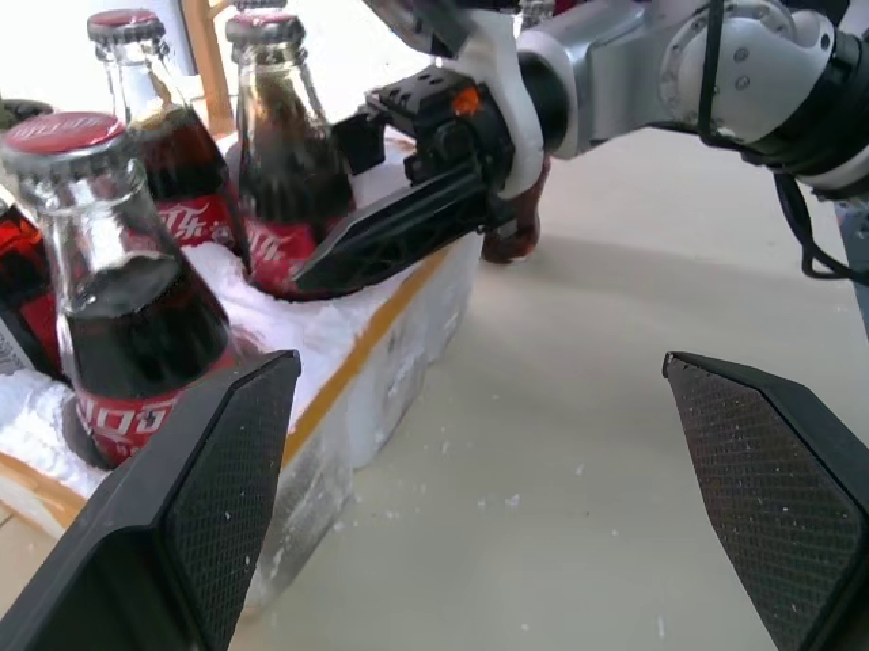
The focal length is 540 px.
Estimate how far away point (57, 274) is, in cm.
14.5
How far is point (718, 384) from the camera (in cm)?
8.5
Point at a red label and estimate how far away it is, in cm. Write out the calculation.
Position in the image: (200, 220)
Endpoints: (192, 200), (198, 243)
Size in the image = sqrt((198 - 192)**2 + (243 - 200)**2) = 43 px
True size ~ 2.0 cm
Depth = focal length * true size / size in the image = 540 * 2.0 / 43 = 25.1 cm
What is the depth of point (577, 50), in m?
0.217
